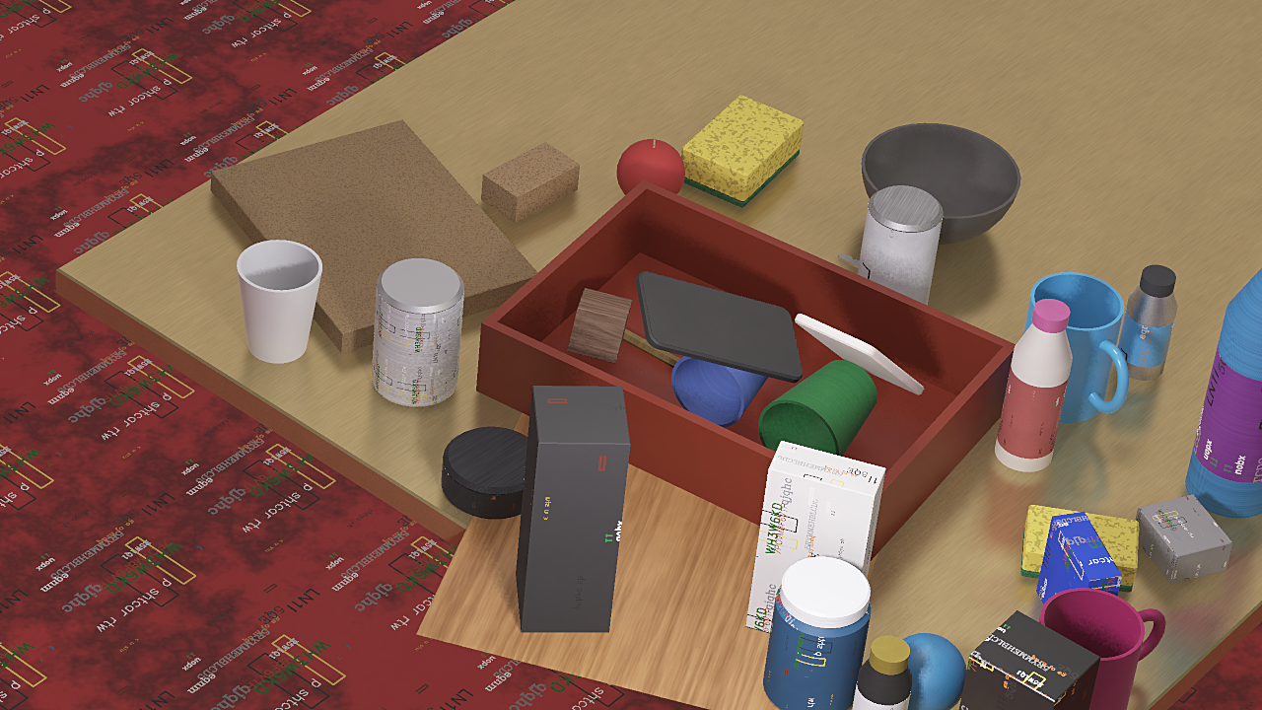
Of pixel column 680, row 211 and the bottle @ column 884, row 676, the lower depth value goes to the bottle @ column 884, row 676.
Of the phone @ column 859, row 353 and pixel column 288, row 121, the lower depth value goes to the phone @ column 859, row 353.
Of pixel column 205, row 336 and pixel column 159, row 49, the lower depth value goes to pixel column 205, row 336.
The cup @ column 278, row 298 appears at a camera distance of 311 cm.
